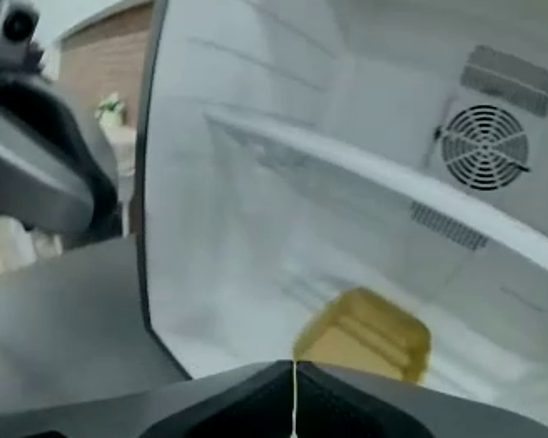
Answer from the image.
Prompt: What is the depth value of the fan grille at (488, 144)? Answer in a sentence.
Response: Relative to the camera, the fan grille at (488, 144) sits at a depth of 18.8 cm.

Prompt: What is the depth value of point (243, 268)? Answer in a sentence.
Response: Relative to the camera, point (243, 268) sits at a depth of 29.7 cm.

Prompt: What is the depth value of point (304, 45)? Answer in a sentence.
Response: Relative to the camera, point (304, 45) sits at a depth of 22.0 cm.

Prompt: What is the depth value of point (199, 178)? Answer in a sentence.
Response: Relative to the camera, point (199, 178) sits at a depth of 20.6 cm.

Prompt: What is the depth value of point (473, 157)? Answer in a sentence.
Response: Relative to the camera, point (473, 157) sits at a depth of 19.9 cm.

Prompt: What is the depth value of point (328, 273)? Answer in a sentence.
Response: Relative to the camera, point (328, 273) sits at a depth of 34.4 cm.

